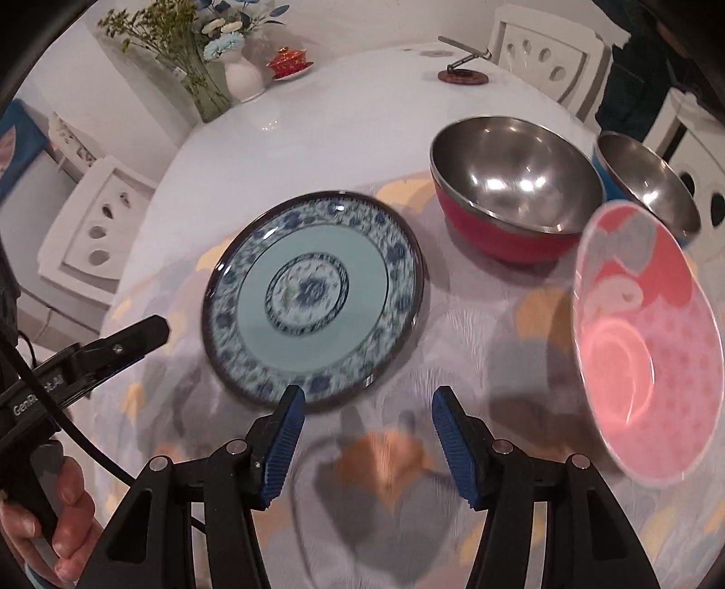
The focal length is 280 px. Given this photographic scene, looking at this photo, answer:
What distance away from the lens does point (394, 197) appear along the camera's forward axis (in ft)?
0.689

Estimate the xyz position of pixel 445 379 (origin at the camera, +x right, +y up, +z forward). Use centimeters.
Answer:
(4.6, -3.3, 15.3)

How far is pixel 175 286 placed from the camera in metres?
0.243

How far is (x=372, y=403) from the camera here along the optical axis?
6.20 inches

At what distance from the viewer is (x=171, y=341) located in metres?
0.216

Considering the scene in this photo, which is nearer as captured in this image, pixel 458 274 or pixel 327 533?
pixel 327 533

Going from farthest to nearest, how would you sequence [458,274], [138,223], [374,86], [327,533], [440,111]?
[138,223] > [374,86] > [440,111] > [458,274] > [327,533]

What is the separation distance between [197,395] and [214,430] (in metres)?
0.034

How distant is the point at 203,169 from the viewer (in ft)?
1.193

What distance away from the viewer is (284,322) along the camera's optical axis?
191mm

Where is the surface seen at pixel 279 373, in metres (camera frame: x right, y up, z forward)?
(-0.055, -0.033, 0.173)

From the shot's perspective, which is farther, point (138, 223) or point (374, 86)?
point (138, 223)

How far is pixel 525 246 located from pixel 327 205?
0.152m

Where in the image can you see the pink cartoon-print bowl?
(643, 345)

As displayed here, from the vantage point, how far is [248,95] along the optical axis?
0.470 m

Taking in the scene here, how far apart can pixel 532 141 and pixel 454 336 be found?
0.147 m

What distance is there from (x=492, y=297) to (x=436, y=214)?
0.078 metres

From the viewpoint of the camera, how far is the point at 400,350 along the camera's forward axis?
0.518 ft

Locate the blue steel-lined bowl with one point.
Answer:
(648,181)
